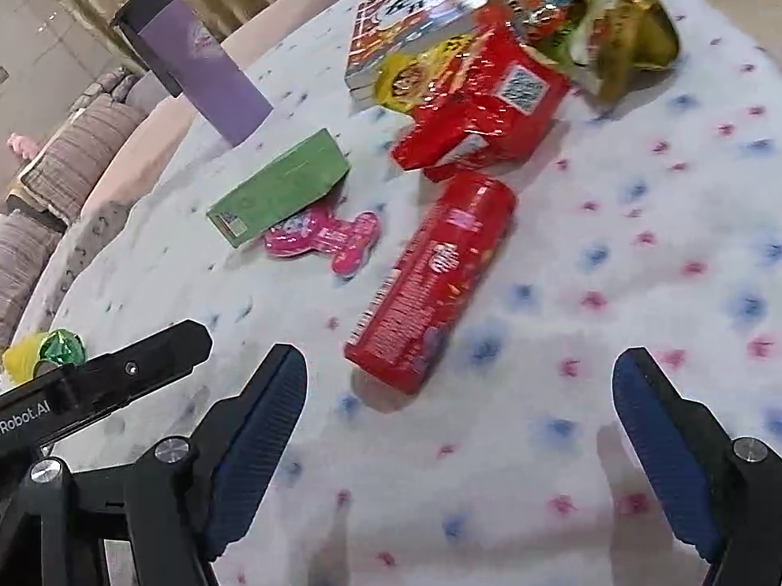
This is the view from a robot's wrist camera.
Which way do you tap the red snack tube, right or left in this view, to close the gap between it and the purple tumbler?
Left.

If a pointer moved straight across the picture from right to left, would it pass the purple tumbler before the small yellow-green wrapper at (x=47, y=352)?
Yes.

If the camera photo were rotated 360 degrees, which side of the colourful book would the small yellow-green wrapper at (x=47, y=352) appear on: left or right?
Left.

